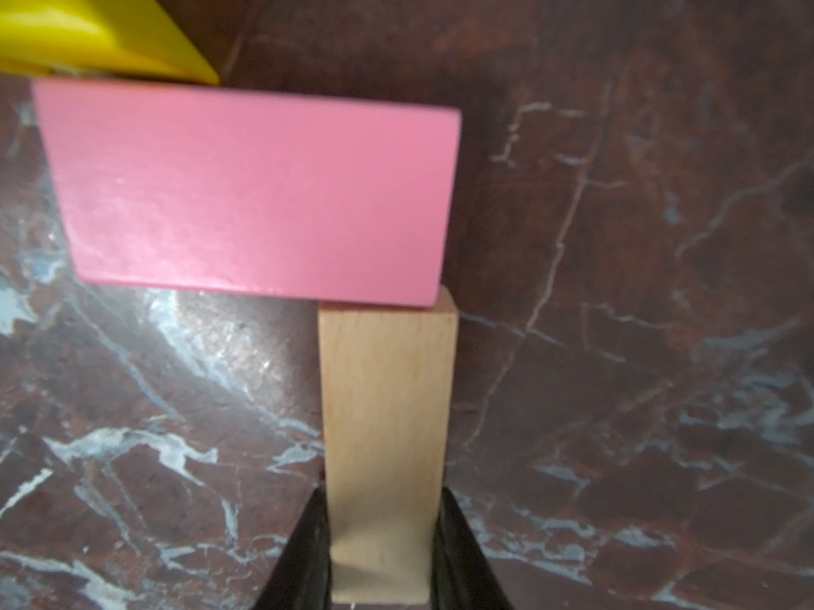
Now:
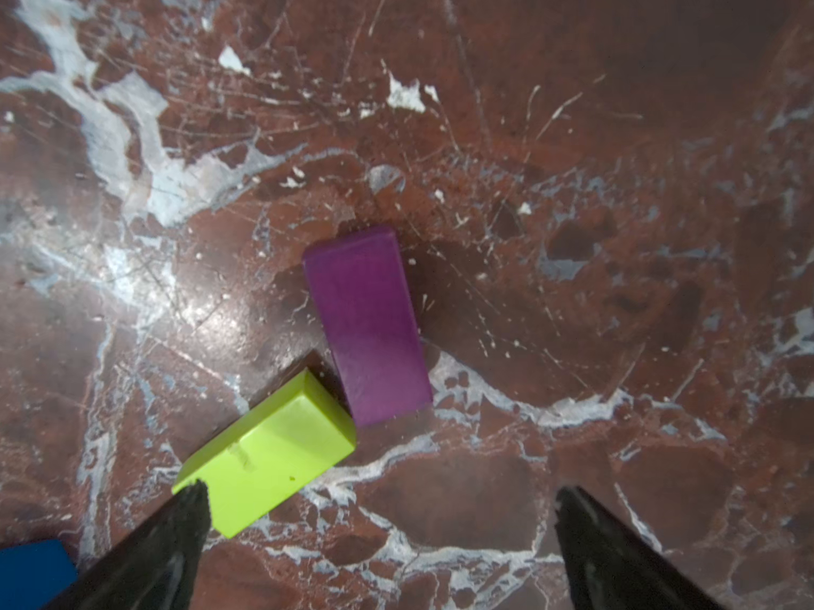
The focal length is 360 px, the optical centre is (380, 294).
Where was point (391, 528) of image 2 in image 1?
out of view
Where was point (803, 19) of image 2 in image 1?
out of view
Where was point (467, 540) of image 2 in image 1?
out of view
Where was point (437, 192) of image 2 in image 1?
out of view
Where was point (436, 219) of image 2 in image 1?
out of view
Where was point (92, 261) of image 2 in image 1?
out of view
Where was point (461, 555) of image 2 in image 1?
out of view
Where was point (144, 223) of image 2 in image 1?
out of view
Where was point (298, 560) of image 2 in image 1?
out of view
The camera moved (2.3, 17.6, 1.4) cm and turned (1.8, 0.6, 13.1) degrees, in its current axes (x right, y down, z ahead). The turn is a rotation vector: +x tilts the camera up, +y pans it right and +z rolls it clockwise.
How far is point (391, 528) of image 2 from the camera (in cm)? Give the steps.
In image 1: out of view, so can't triangulate
Estimated depth ≈ 16.2 cm
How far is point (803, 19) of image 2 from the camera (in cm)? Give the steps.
In image 1: out of view, so can't triangulate
Estimated depth ≈ 11.2 cm
